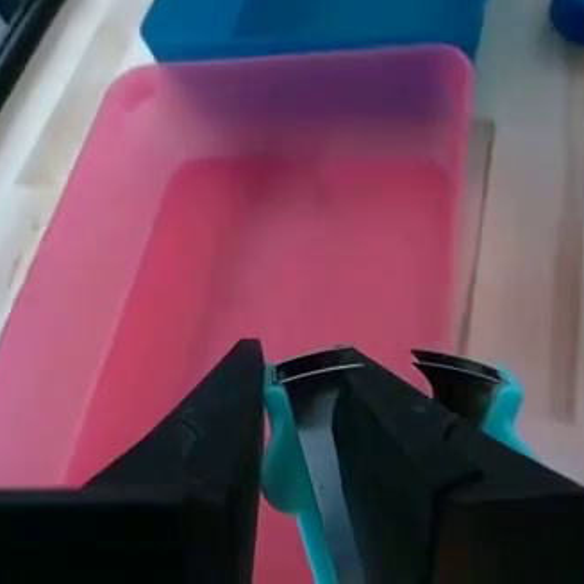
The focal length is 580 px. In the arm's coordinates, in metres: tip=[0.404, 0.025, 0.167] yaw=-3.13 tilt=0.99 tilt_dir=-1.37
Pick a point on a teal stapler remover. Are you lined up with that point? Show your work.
Teal stapler remover: pixel (315, 450)
Going straight down, the gripper lands at: (297, 369)
Offset right in the image ≈ 0.003 m
Offset up in the image ≈ -0.017 m
Image right, in the arm's axes = (cos(yaw), sin(yaw)) = (cos(-3.13), sin(-3.13)) = (-1.000, -0.012)
Image up, in the arm's axes = (-sin(yaw), cos(yaw)) = (0.012, -1.000)
Move = offset right · image right + offset up · image up = 0.003 · (-1.000, -0.012) + (-0.017) · (0.012, -1.000) = (-0.003, 0.017) m
Goal = tip + move = (0.404, 0.025) + (-0.003, 0.017) = (0.401, 0.042) m
Distance to move = √((-0.003)² + 0.017²) = 0.017 m
Lined up (within 0.02 m)? 0.017 < 0.02, so yes
